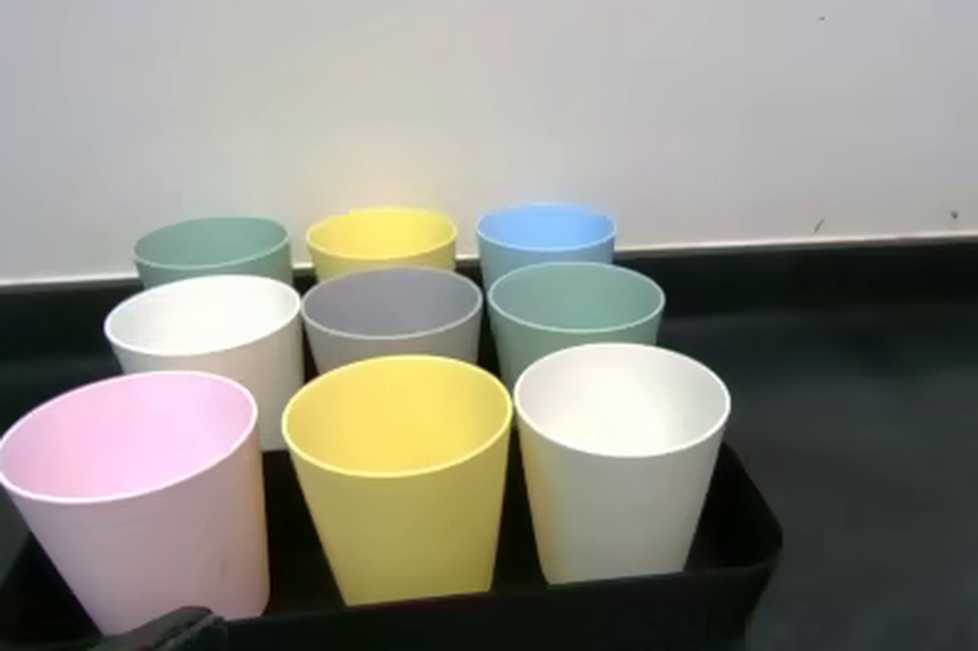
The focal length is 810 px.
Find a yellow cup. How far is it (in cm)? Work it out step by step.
Pixel: (397, 422)
Opposite edges: (390, 356), (417, 597)
Size in the image = sqrt((417 - 390)^2 + (597 - 356)^2) = 243 px
Actual size ≈ 8.6 cm
Distance = focal length * actual size / size in the image = 810 * 8.6 / 243 = 28.7 cm
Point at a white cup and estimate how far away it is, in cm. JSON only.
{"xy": [622, 407], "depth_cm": 31.6}
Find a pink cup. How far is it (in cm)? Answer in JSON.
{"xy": [127, 464], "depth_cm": 28.4}
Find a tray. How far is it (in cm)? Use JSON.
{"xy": [320, 644], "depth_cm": 26.3}
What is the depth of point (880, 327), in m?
0.536
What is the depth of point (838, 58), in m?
0.473
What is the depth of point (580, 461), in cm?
24.8
